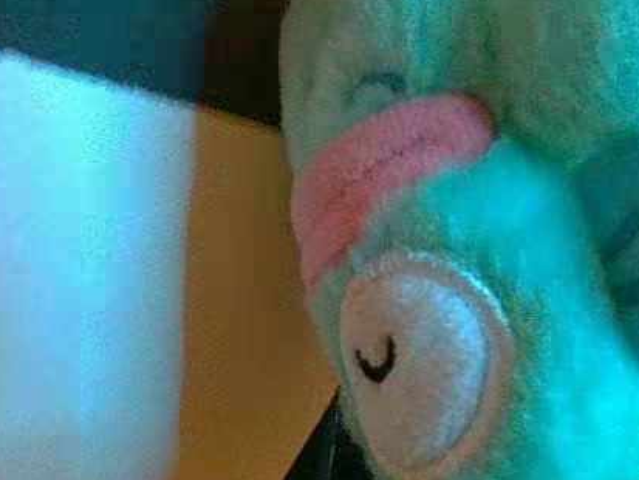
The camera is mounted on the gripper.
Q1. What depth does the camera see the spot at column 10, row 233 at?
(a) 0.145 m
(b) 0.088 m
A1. b

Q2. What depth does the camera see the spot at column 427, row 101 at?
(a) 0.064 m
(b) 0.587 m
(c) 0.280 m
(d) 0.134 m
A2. a

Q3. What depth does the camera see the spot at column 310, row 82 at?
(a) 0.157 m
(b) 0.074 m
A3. b

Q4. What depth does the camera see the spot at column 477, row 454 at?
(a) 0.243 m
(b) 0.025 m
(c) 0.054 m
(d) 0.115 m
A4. c

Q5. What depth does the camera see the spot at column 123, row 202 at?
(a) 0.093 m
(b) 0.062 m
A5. a

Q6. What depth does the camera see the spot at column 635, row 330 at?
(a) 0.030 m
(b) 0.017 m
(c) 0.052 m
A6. c

